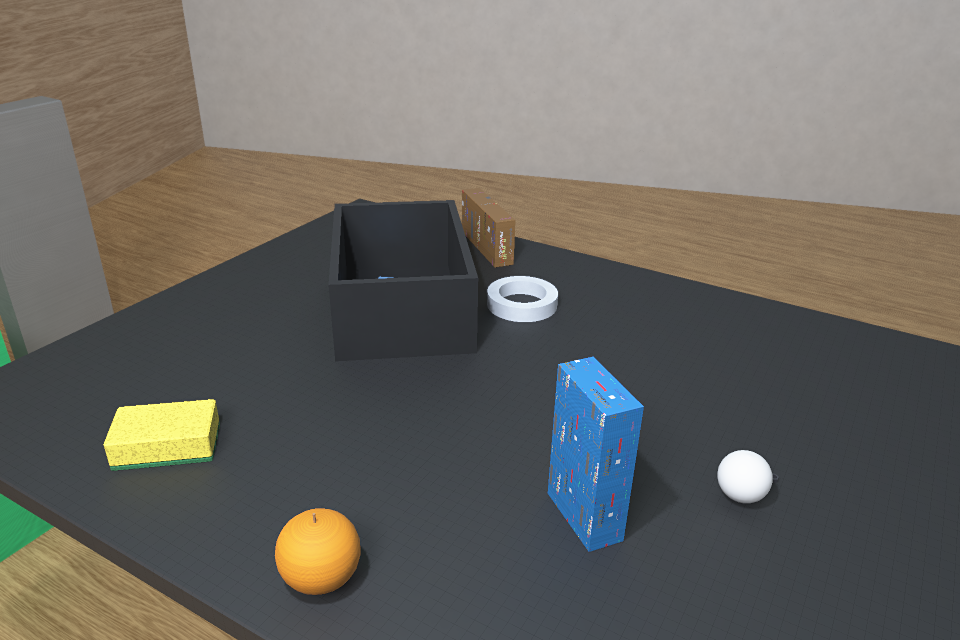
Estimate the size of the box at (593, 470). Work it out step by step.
Real size ≈ 18.7 cm
Endpoints: (587, 549), (602, 366)
Size in the image = √((602 − 587)² + (549 − 366)²) = 184 px
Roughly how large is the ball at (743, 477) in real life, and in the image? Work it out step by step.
Real size ≈ 5.5 cm
Endpoints: (727, 494), (763, 458)
Size in the image = √((763 − 727)² + (494 − 458)²) = 51 px
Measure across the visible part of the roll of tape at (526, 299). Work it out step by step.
Real size ≈ 10.9 cm
Endpoints: (487, 299), (557, 299)
Size in the image = 557 − 487 = 70 px
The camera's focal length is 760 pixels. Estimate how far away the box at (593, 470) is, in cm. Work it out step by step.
Depth = focal length × real size ÷ size in the image = 760 × 18.7 ÷ 184 = 77.2 cm
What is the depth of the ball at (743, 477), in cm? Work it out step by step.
Depth = focal length × real size ÷ size in the image = 760 × 5.5 ÷ 51 = 82.0 cm
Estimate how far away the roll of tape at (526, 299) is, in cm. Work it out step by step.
Depth = focal length × real size ÷ size in the image = 760 × 10.9 ÷ 70 = 118.3 cm
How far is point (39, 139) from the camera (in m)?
2.089
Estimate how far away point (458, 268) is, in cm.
117.1
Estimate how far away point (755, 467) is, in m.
0.807
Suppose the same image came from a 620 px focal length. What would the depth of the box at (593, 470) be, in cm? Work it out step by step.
Depth = focal length × real size ÷ size in the image = 620 × 18.7 ÷ 184 = 63.0 cm
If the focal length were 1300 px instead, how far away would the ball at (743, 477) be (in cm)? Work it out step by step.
Depth = focal length × real size ÷ size in the image = 1300 × 5.5 ÷ 51 = 140.2 cm
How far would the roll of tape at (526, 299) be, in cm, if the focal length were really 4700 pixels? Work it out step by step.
Depth = focal length × real size ÷ size in the image = 4700 × 10.9 ÷ 70 = 731.9 cm
